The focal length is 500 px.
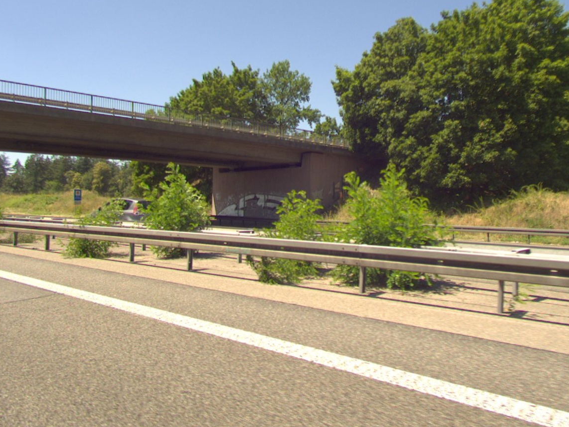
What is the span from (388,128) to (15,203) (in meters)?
63.0

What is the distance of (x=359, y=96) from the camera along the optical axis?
40.0m

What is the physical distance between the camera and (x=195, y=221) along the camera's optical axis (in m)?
12.4

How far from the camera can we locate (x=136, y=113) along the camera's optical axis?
29.6 m

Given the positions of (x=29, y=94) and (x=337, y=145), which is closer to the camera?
(x=29, y=94)

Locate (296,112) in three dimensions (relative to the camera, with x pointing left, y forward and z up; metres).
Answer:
(-1.40, 56.47, 11.29)

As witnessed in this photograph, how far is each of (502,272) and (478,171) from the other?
27.8 m

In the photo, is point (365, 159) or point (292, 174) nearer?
point (292, 174)

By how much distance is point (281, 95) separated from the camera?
57.0 metres

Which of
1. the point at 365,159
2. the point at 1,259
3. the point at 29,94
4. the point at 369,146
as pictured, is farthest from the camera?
the point at 365,159

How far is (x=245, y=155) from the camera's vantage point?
3757 centimetres

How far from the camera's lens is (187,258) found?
12048 millimetres

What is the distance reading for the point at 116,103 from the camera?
94.3 ft

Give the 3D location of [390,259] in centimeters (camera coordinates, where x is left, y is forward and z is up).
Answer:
(-146, 682, -60)

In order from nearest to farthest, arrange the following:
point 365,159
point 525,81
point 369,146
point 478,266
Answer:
point 478,266, point 525,81, point 369,146, point 365,159

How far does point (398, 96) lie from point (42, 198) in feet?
190

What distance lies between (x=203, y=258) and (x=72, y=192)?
166 ft

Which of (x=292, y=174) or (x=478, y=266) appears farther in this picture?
(x=292, y=174)

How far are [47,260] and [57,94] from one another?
17807 millimetres

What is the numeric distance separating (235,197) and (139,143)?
15.7 m

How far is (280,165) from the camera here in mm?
44404

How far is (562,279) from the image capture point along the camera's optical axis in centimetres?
550

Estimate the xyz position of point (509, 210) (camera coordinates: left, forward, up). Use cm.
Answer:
(-1302, 2847, 18)
